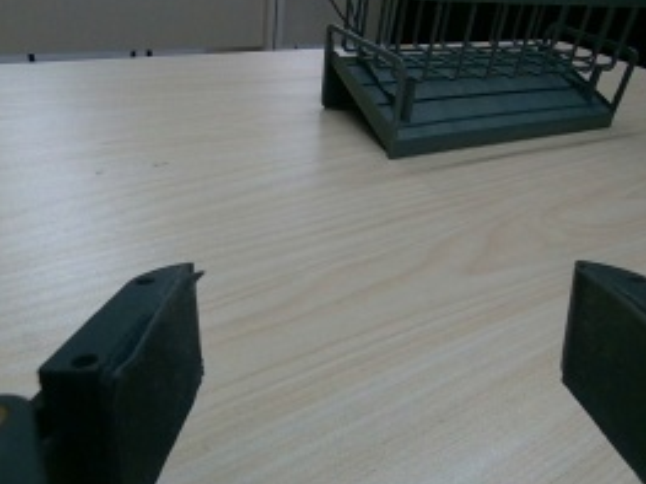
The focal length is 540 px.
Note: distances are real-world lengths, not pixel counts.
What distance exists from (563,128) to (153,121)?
0.330 metres

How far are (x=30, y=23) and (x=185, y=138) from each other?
1.601 meters

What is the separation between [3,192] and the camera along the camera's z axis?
0.276m

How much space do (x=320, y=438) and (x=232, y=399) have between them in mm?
34

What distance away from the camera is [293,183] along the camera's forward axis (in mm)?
319

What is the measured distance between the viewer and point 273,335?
0.691ft

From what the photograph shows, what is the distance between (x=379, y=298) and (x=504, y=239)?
0.316ft

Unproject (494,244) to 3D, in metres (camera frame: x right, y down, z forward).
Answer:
(0.093, 0.001, 0.287)

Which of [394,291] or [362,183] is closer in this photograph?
[394,291]

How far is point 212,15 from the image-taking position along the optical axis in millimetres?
1816

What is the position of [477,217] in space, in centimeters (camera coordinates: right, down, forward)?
(9.1, -1.4, 30.9)

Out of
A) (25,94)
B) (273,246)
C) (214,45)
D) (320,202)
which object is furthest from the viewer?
(214,45)

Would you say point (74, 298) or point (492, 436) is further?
point (74, 298)

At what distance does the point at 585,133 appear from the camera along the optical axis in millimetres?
461

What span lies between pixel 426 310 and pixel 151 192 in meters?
0.160

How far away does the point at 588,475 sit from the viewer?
172mm

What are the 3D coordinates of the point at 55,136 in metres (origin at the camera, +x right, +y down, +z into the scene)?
(-0.166, -0.065, 0.337)

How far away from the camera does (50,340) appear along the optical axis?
0.197 meters

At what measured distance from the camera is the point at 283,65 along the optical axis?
532 mm

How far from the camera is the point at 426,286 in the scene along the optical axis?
9.75 inches

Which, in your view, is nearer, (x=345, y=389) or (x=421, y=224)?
(x=345, y=389)

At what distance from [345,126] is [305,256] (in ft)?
0.598

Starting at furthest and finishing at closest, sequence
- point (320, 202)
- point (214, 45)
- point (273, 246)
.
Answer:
point (214, 45) > point (320, 202) > point (273, 246)
